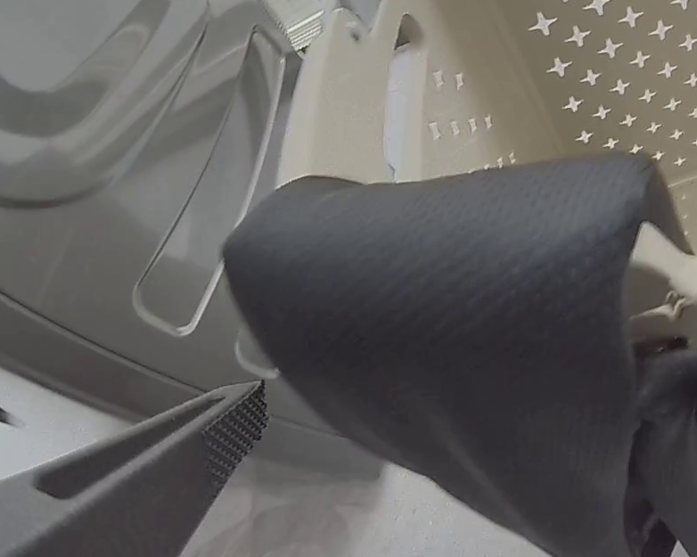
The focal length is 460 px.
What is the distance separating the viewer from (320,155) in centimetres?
13.1

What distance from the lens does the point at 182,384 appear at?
0.287m

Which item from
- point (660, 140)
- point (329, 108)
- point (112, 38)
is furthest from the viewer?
point (660, 140)

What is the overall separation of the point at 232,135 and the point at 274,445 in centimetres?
23.3

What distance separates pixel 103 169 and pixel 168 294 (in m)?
0.083

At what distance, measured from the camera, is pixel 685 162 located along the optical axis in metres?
0.350

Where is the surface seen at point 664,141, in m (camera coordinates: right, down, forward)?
(0.278, -0.112, 0.334)

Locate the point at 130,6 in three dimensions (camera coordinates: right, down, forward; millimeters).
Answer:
(-164, -178, 286)

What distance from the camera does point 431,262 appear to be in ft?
0.229

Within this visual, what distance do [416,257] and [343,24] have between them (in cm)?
13.3

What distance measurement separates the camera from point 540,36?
0.265 meters

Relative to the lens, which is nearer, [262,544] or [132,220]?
[132,220]

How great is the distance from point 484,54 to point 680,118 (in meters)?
0.199

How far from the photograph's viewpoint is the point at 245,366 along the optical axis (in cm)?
33.3

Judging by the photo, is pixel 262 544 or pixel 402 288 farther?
pixel 262 544

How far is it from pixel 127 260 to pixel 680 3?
1.270 ft

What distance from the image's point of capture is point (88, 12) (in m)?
0.257

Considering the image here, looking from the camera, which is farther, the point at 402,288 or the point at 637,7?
the point at 637,7

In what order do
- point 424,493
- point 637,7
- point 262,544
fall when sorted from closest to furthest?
point 637,7
point 424,493
point 262,544

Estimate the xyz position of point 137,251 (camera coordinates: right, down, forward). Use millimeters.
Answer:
(-126, -12, 278)

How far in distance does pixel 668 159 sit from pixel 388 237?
1.348 ft

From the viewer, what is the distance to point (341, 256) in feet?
0.269

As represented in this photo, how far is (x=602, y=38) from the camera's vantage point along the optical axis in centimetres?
25.7
